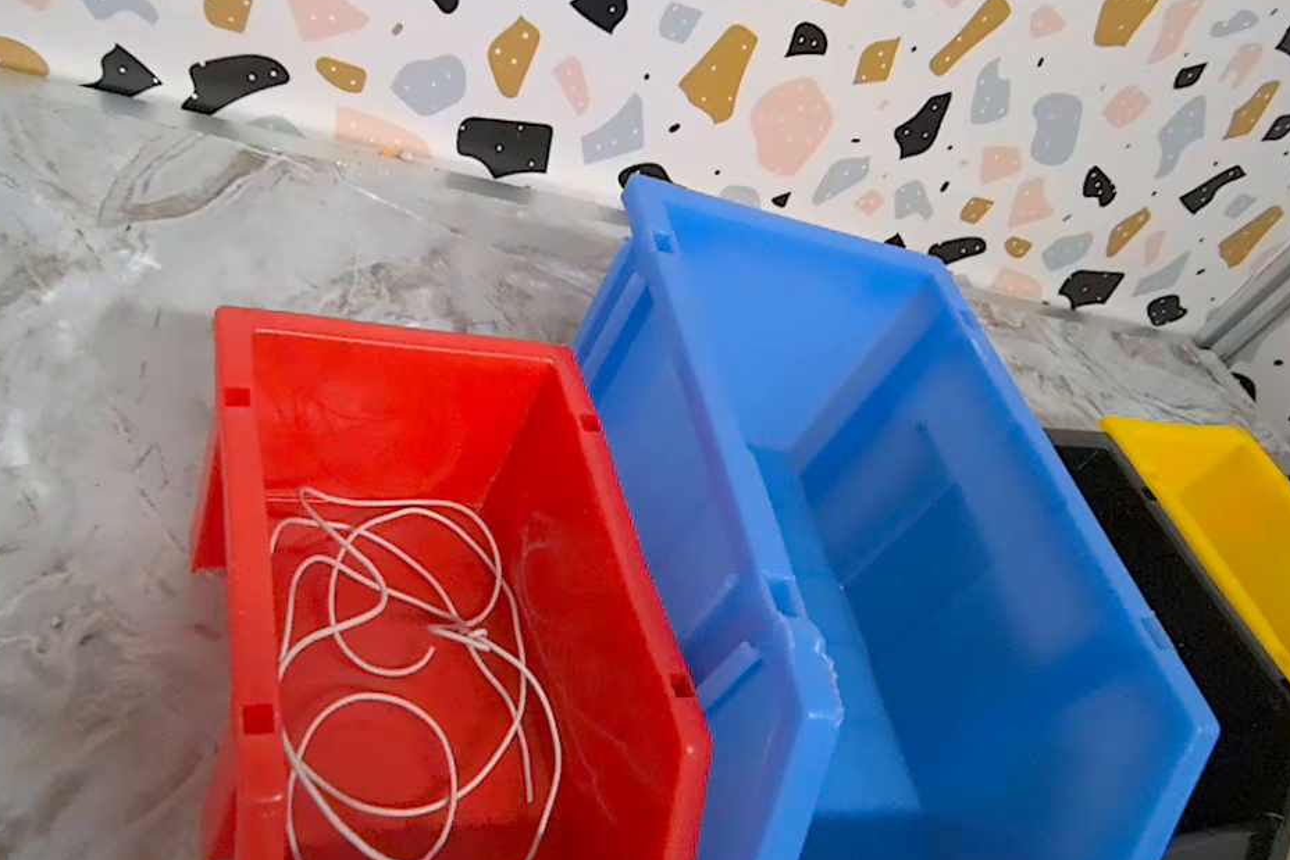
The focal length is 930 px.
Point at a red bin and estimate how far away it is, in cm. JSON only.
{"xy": [353, 410], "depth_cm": 30.9}
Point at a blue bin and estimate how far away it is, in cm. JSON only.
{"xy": [965, 728], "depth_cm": 34.5}
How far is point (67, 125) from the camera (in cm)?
41.0
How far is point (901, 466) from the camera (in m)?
0.391
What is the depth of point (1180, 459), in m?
0.486
